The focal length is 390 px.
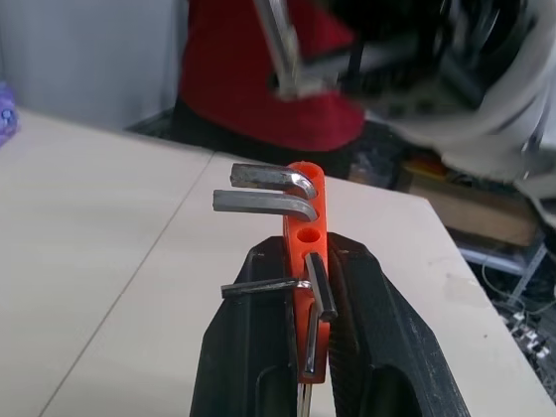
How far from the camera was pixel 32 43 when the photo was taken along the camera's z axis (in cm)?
89.1

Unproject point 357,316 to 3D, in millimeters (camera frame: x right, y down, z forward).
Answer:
(13, 18, 66)

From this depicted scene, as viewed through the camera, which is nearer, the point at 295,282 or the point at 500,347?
the point at 295,282

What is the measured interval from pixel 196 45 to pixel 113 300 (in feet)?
1.759

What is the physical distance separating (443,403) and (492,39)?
112mm

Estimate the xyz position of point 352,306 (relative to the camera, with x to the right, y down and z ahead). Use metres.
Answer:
(0.013, 0.017, 0.068)

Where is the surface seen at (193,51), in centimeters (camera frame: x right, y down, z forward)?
(-15.6, -29.0, 71.9)

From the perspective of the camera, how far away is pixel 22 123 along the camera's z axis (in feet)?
1.983

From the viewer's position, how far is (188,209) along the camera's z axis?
478 mm

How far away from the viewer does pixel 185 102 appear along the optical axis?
77.1 cm

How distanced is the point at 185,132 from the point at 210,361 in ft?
2.532

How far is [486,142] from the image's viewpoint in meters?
0.166

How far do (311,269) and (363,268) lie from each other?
1.1 centimetres

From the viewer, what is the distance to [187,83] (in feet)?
2.473

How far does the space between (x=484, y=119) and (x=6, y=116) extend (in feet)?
1.921

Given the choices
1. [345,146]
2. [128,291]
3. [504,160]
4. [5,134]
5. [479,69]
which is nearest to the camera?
[479,69]

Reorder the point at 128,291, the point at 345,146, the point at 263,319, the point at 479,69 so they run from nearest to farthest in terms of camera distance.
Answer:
the point at 263,319
the point at 479,69
the point at 128,291
the point at 345,146

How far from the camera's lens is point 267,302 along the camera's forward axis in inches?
2.64

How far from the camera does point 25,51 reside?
0.877 metres

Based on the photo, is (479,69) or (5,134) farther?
(5,134)

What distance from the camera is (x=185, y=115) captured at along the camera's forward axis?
2.562ft

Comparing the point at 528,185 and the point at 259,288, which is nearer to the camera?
the point at 259,288
